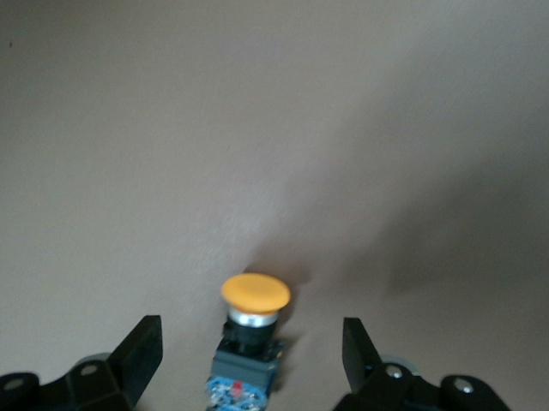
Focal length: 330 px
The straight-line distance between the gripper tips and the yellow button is 0.9 inches.
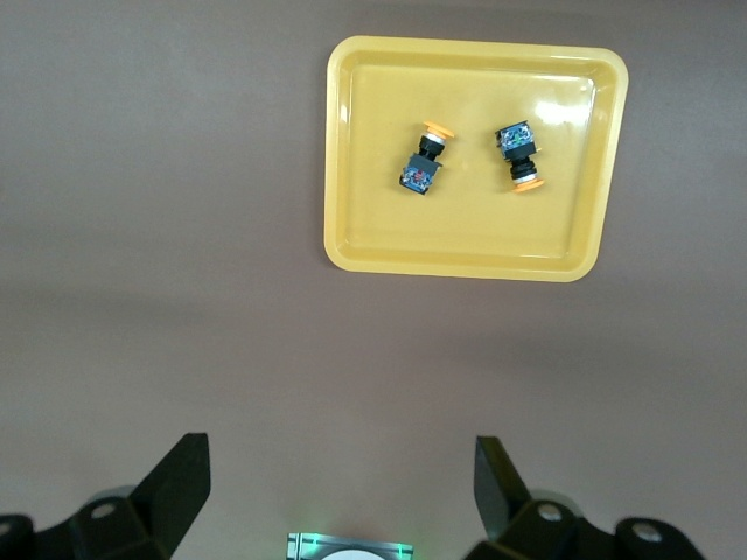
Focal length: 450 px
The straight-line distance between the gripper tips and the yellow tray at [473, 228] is 17.6 inches.
